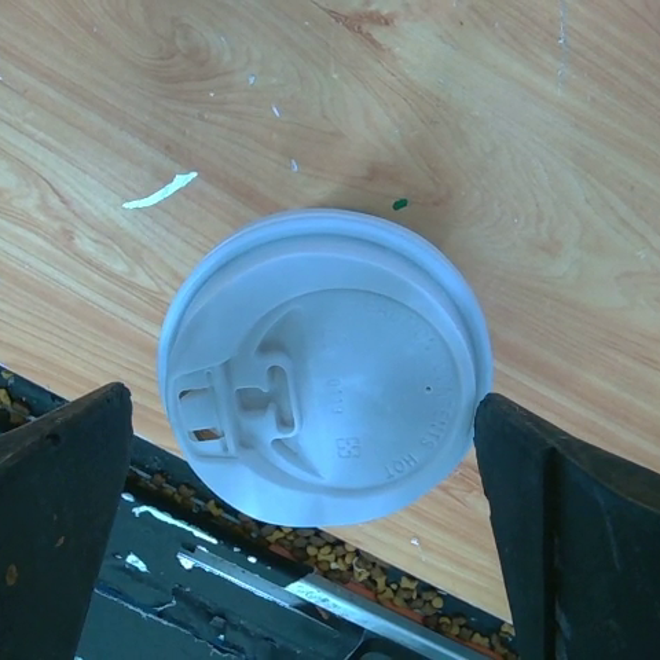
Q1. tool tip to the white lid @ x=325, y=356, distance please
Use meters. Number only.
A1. 0.012

